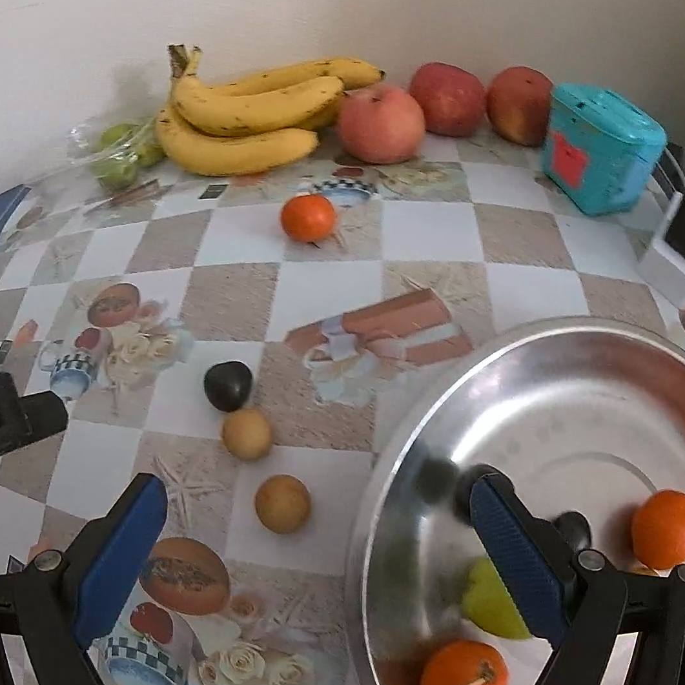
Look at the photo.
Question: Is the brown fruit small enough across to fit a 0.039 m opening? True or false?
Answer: True.

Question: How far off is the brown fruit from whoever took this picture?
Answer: The camera sees the brown fruit at a depth of 0.166 m.

